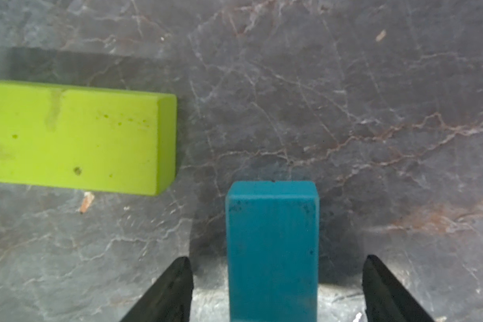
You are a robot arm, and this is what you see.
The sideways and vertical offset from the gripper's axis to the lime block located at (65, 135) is 6.8 cm left and 4.8 cm up.
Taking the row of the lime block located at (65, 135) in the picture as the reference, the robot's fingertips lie below it.
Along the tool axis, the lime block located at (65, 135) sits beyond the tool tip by 1.0 cm.
